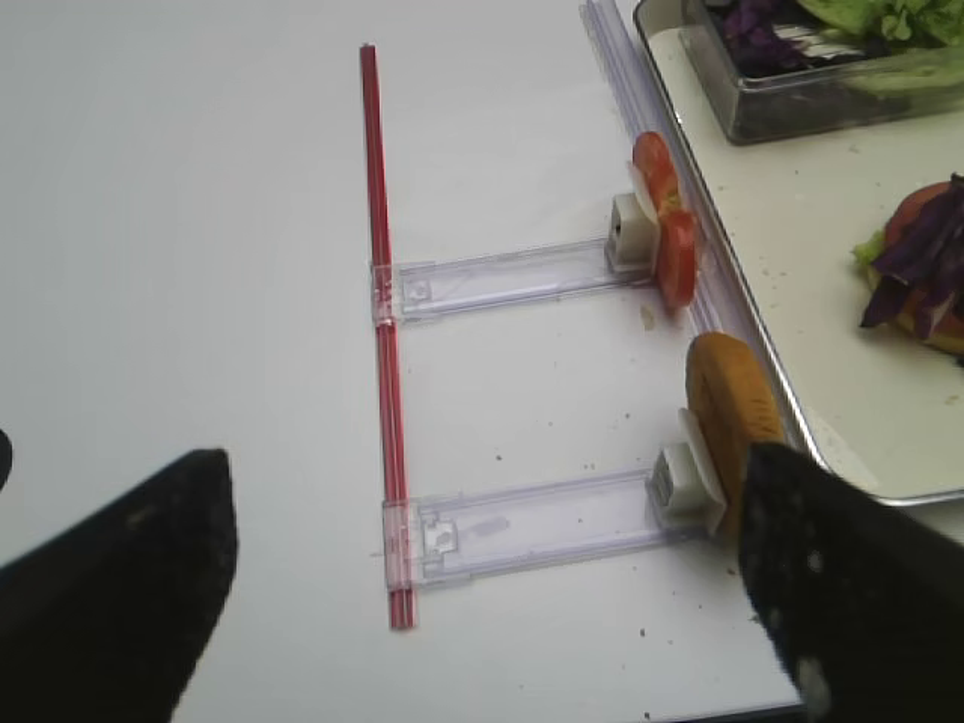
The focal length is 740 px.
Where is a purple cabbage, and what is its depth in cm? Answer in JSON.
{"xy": [925, 264], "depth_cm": 34.1}
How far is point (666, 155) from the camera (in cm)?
36.6
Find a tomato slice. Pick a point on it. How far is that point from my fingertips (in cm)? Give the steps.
Where the fingertips would meet: at (489, 496), depth: about 12.1 cm
Tomato slice: at (678, 226), depth: about 34.7 cm
Ahead = object depth - fingertip depth = 34.7 - 12.1 = 22.6 cm
Right of the fingertips: about 9.1 cm
Down from the fingertips: about -7.5 cm
Distance = sqrt(ahead^2 + right^2 + down^2) = sqrt(22.6^2 + 9.1^2 + (-7.5)^2) = 25.5 cm
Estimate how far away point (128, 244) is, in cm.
44.7
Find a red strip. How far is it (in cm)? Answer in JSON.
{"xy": [386, 335], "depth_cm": 39.5}
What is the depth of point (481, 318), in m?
0.397
